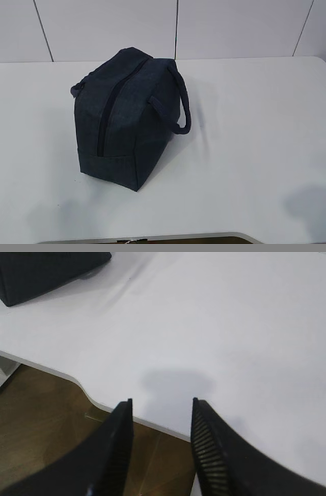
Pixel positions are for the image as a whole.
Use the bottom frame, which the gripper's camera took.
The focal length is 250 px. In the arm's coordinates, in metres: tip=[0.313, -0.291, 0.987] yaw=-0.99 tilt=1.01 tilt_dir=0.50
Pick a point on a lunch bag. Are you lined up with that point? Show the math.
Lunch bag: pixel (46, 270)
Going straight down, the gripper lands at: (136, 481)
Error right in the picture ≈ -0.167 m
Error up in the picture ≈ 0.329 m
Picture right, in the arm's axes = (cos(yaw), sin(yaw)) = (cos(-0.99), sin(-0.99)) = (0.549, -0.836)
Picture up, in the arm's axes = (-sin(yaw), cos(yaw)) = (0.836, 0.549)
Move = error right × picture right + error up × picture up = -0.167 × (0.549, -0.836) + 0.329 × (0.836, 0.549) = (0.183, 0.320) m
Goal = tip + move = (0.313, -0.291) + (0.183, 0.320) = (0.496, 0.029) m
Distance to move = √(0.183² + 0.320²) = 0.369 m
Lined up (within 0.02 m)? 0.369 ≥ 0.02, so no
